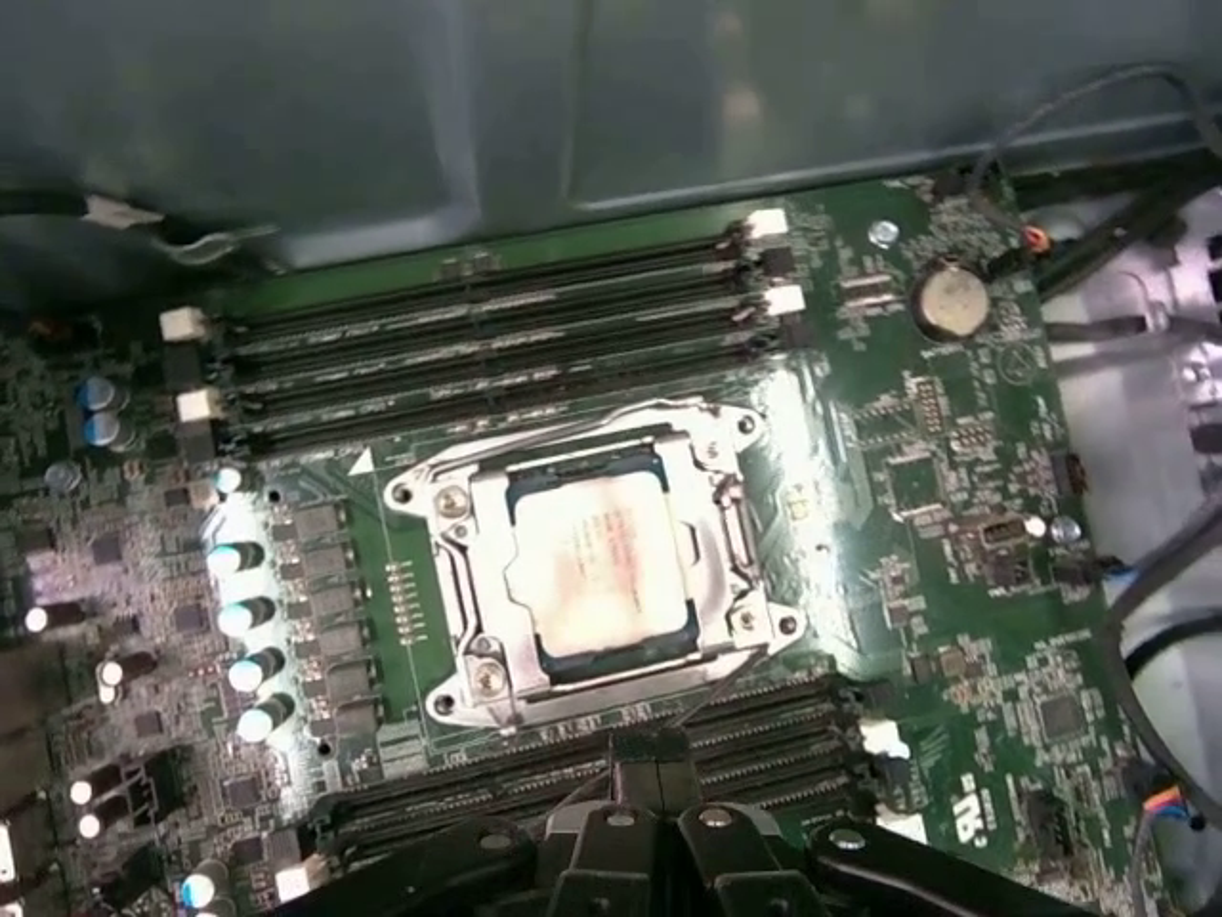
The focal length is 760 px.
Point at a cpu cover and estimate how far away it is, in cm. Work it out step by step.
Position in the image: (711, 543)
Endpoints: (443, 596), (752, 529)
Apparent size = √((752 − 443)² + (596 − 529)²) = 316 px
True size ≈ 8.3 cm
Depth = focal length × true size ÷ apparent size = 760 × 8.3 ÷ 316 = 20.0 cm
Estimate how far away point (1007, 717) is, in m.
0.21
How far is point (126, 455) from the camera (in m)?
0.19
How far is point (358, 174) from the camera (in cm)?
16.3
